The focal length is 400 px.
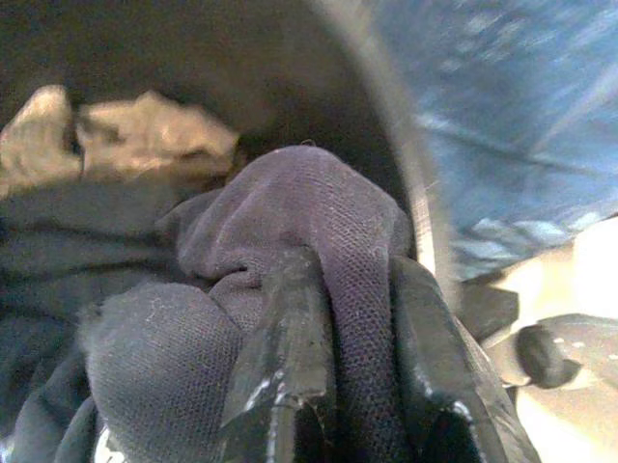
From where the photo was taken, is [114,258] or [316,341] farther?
[114,258]

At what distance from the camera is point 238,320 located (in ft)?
0.324

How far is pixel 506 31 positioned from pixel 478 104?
73mm

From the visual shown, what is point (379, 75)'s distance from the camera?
0.120 metres

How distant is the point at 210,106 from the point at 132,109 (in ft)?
0.180

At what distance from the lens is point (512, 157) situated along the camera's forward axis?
0.425 metres

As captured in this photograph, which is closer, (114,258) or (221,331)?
(221,331)

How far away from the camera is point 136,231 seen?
0.743ft

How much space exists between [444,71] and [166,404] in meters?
0.340

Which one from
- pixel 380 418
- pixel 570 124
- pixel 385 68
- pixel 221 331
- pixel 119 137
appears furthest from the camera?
pixel 570 124

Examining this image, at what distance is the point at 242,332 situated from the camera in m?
0.095

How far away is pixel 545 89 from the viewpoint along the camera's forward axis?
341 millimetres

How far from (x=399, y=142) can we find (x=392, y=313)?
2.35 inches

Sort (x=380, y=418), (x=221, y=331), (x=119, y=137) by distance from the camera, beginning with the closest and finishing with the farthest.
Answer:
(x=380, y=418)
(x=221, y=331)
(x=119, y=137)

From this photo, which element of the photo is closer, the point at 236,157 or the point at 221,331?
the point at 221,331

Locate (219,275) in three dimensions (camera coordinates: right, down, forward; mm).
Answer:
(-30, 14, 128)

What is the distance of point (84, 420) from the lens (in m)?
0.124

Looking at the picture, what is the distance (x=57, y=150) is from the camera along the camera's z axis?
0.259 metres

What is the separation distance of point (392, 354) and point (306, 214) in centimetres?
4.2

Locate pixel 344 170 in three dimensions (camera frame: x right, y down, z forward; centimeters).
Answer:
(0.9, -1.7, 10.6)

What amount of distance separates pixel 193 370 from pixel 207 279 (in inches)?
2.26

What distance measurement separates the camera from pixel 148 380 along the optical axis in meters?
0.087

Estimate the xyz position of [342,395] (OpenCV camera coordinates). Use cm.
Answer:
(0.5, 2.6, 6.4)
